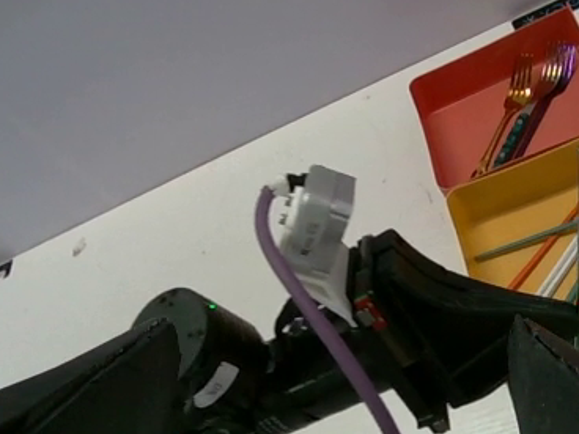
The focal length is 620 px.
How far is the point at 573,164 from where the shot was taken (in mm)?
584

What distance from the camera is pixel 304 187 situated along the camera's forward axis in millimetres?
289

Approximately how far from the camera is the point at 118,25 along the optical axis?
0.788 meters

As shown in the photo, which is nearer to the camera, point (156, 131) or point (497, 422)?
point (497, 422)

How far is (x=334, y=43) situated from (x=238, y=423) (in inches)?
23.22

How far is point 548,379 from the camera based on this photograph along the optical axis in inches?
4.42

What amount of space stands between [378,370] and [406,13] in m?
0.586

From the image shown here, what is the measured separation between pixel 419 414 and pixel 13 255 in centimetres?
93.6

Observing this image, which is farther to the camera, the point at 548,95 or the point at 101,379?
the point at 548,95

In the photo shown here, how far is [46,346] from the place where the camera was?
3.001 ft

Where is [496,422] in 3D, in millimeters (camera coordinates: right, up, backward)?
(181, -180, -513)

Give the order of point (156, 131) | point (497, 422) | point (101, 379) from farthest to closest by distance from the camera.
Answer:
point (156, 131), point (497, 422), point (101, 379)

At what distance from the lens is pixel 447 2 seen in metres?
0.773

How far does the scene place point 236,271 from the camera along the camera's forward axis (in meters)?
0.794

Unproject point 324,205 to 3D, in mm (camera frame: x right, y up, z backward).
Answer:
(17, 5, -284)

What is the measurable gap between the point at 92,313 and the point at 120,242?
0.116 metres

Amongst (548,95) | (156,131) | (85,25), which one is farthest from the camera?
(156,131)

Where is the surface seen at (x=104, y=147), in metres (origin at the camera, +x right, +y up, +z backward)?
(-0.260, 0.098, -0.926)

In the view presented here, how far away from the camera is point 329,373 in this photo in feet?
1.076

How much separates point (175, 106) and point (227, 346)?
0.618 meters

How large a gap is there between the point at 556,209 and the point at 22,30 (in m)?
0.647

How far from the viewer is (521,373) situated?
0.131m

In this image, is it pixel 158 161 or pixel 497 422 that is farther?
pixel 158 161
